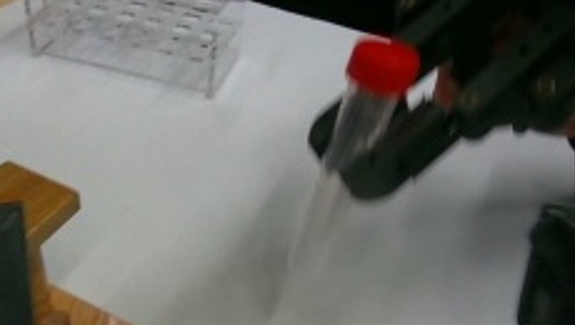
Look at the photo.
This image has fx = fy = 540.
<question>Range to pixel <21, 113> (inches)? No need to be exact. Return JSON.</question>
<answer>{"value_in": 14}</answer>
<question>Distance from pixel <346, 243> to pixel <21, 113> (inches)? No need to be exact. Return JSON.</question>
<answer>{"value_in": 9}</answer>
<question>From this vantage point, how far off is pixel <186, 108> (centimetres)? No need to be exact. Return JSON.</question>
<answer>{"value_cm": 40}</answer>
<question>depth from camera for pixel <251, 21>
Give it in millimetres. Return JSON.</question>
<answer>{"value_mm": 543}</answer>
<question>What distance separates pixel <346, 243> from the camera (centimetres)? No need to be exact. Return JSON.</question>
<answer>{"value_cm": 32}</answer>
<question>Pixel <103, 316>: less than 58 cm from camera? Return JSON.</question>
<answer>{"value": true}</answer>
